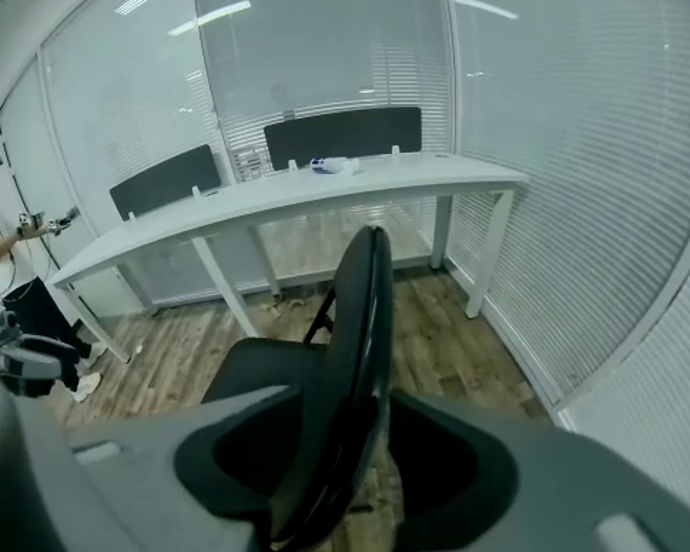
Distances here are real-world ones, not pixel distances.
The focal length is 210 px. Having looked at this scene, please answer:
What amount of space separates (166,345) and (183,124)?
1.350m

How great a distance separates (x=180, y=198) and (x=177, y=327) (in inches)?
35.06

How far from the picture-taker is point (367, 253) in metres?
0.207

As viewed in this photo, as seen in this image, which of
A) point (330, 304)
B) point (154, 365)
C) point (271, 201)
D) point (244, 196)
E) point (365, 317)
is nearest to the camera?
point (365, 317)

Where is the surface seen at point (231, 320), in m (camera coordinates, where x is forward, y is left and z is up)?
(1.287, 0.742, -0.285)

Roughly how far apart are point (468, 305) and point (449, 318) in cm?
12.1

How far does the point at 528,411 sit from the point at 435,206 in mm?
1201

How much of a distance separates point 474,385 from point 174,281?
198.2cm

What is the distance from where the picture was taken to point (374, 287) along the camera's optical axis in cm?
16.5

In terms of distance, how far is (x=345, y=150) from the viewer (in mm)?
1012

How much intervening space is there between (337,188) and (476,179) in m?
0.458

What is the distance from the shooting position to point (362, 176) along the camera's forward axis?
70.0cm

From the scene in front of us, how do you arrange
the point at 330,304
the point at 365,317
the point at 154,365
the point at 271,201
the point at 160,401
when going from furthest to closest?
the point at 154,365
the point at 160,401
the point at 271,201
the point at 330,304
the point at 365,317

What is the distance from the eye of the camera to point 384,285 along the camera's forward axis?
0.553ft

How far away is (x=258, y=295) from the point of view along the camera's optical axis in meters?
1.456

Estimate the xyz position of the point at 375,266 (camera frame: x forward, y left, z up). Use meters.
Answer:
(0.191, -0.027, 0.009)

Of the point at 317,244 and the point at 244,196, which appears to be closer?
the point at 244,196

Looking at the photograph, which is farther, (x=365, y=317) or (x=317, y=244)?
(x=317, y=244)

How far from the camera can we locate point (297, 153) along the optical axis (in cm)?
99.6

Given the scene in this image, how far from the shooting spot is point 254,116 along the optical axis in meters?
0.885

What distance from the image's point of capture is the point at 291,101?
0.872 m

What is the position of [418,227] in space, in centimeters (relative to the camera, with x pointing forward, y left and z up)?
(137.7, -48.9, 32.6)

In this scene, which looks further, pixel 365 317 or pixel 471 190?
pixel 471 190
